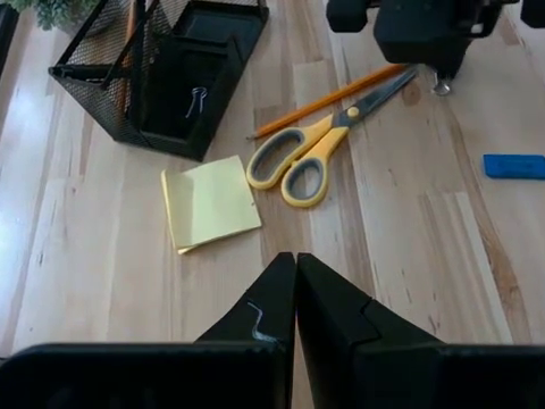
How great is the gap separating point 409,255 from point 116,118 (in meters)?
0.277

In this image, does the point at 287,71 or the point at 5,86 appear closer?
the point at 287,71

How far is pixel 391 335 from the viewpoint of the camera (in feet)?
0.198

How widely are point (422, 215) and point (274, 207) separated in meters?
0.125

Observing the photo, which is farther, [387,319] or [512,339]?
[512,339]

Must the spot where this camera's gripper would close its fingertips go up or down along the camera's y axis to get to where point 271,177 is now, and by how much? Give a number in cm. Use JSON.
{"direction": "up", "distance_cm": 4.4}

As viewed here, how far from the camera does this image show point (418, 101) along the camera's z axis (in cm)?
34.7

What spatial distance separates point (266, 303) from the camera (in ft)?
0.236

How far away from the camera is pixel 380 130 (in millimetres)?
342

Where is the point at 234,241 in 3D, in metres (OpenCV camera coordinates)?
(-0.033, 0.032, 0.319)

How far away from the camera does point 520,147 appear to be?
1.032 ft

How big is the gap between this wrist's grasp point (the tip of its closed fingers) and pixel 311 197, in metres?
0.210

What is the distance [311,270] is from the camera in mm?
90

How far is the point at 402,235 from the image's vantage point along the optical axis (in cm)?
30.0

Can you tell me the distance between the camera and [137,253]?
0.328 meters

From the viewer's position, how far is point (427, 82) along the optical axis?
354 mm

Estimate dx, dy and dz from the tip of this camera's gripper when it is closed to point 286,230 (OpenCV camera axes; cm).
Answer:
(0.3, 0.2, 20.7)

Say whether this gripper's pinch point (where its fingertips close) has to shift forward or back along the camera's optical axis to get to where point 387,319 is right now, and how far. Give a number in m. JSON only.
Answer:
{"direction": "back", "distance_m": 0.043}

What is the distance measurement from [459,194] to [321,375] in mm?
275

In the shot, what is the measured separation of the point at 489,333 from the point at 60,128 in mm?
451

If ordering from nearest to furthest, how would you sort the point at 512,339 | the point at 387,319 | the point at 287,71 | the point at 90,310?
the point at 387,319
the point at 512,339
the point at 90,310
the point at 287,71

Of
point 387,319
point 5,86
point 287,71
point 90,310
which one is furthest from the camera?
point 5,86

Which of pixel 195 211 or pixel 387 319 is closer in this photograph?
pixel 387 319

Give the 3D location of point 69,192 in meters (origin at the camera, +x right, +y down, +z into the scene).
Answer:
(-0.204, -0.012, 0.366)

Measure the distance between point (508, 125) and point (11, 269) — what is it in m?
0.472

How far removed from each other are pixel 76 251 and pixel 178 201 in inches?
4.29

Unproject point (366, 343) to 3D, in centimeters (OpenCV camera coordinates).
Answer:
(1.5, 2.2, 5.8)
